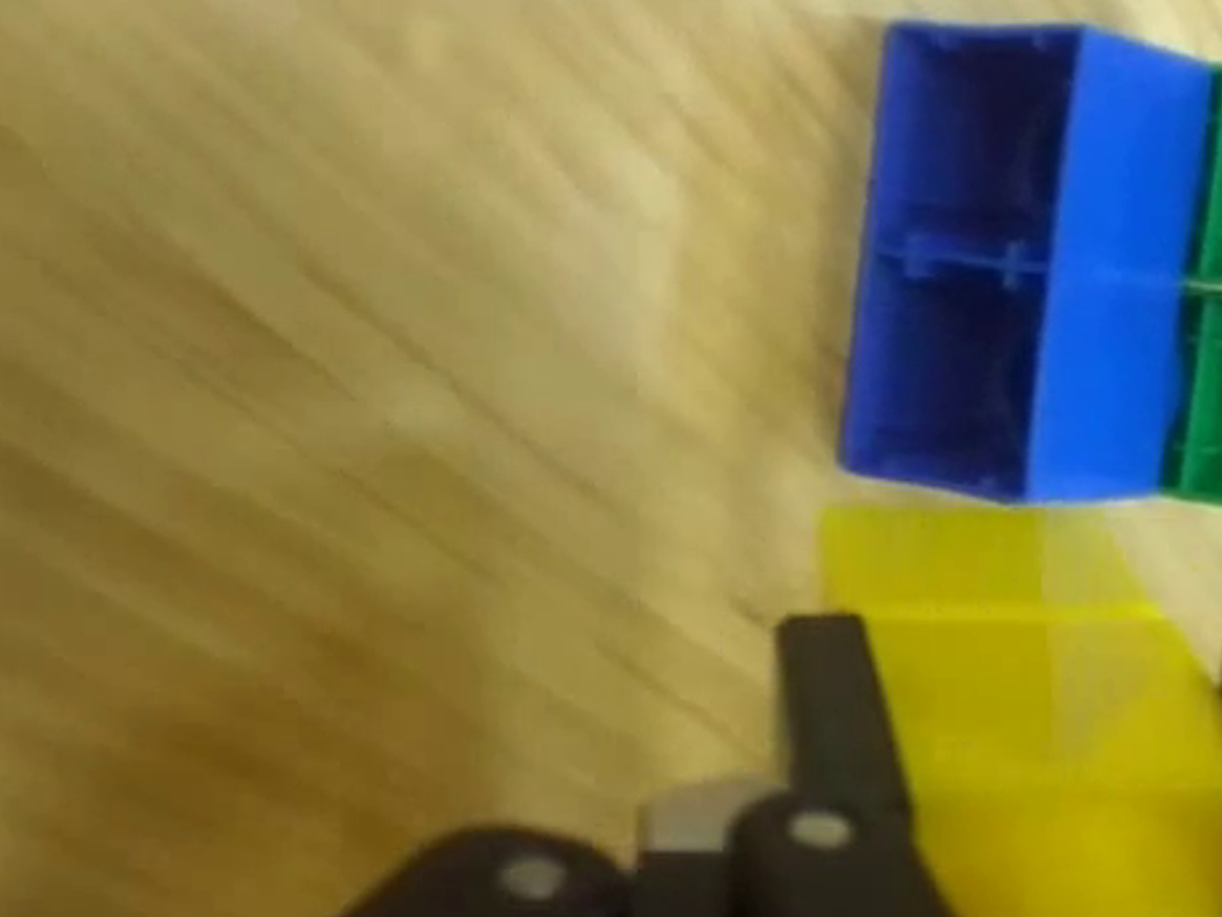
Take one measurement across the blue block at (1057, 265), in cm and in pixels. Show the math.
Real size ≈ 4.5 cm
Endpoints: (864, 245), (1181, 279)
Apparent size = √((1181 - 864)² + (279 - 245)²) = 319 px
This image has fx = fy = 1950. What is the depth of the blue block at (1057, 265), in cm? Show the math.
Distance = focal length · real size / apparent size = 1950 · 4.5 / 319 = 27.5 cm
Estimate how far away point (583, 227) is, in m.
0.226
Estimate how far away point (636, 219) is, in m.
0.233
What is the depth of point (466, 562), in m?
0.223
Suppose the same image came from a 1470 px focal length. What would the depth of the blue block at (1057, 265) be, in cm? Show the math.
Distance = focal length · real size / apparent size = 1470 · 4.5 / 319 = 20.7 cm
